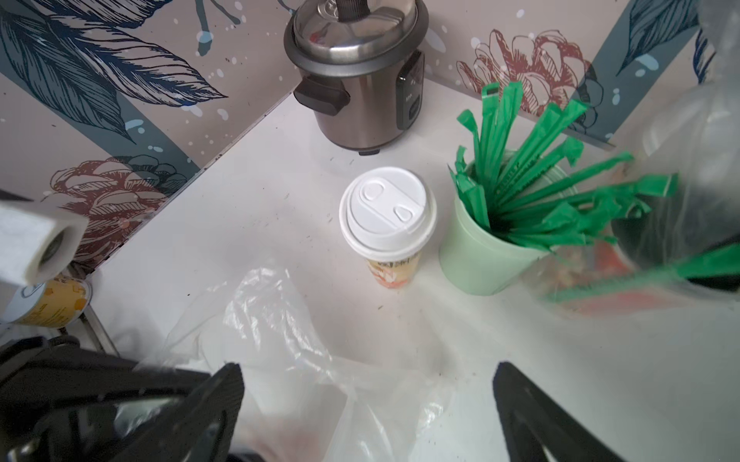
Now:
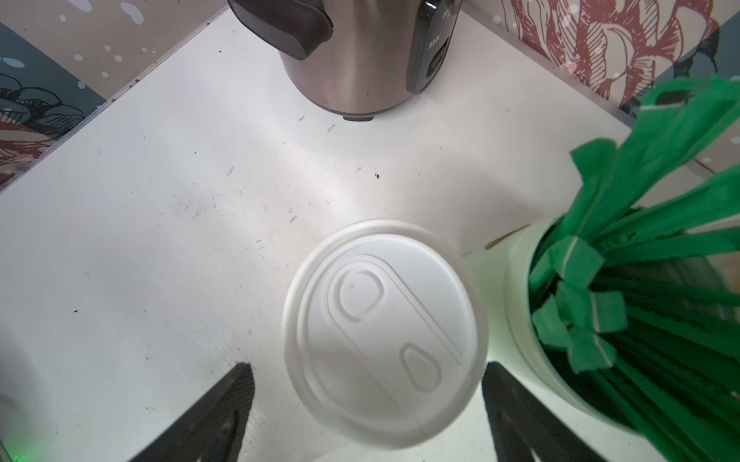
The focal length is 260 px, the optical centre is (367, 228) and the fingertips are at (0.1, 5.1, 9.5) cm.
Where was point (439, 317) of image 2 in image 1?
[409, 194]
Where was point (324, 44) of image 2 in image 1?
[345, 107]
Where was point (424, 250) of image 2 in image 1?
[401, 171]
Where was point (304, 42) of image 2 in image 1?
[335, 105]
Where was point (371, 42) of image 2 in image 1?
[372, 103]
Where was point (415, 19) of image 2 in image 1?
[395, 87]
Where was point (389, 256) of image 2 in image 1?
[385, 175]
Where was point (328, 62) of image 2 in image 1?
[348, 119]
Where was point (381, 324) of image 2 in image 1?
[384, 200]
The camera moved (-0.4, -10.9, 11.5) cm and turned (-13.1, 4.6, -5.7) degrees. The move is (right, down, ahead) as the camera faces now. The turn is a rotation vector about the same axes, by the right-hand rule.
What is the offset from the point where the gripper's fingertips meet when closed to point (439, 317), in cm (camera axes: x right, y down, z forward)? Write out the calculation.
Same point in image 1: (409, 194)
Lens distortion: small
With the camera's turn undone = (409, 194) rotated by (13.1, -4.6, 5.7) degrees = (396, 135)
Disparity in y = 135 - 317 = -182 px
Pixels from centre = 135 - 228 = -93 px
Depth = (focal length * move down - pixels from centre * move ahead) / disparity = (260 * (-10.9) - (-93) * 11.5) / (-182) = (-2834 - (-1069.5)) / (-182) = -1764.5 / (-182) = 9.7 cm
Right of the camera ~ 2.7 cm
Down from the camera ~ 3.1 cm
From the fingertips = (right, down, depth) - fingertips = (2.7, 3.1, 9.7) - (0.1, 5.1, 9.5) = (2.6, -2.0, 0.2) cm
Between the fingers? maybe
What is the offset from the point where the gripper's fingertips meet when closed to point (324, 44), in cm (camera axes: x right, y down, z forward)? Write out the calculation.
Same point in image 1: (345, 107)
Lens distortion: small, but non-square pixels can throw off triangulation
Depth by eye ~ 21.4 cm
Right of the camera ~ -3.6 cm
Down from the camera ~ -14.1 cm
From the fingertips = (right, down, depth) - fingertips = (-3.6, -14.1, 21.4) - (0.1, 5.1, 9.5) = (-3.7, -19.2, 11.9) cm
Between the fingers? no
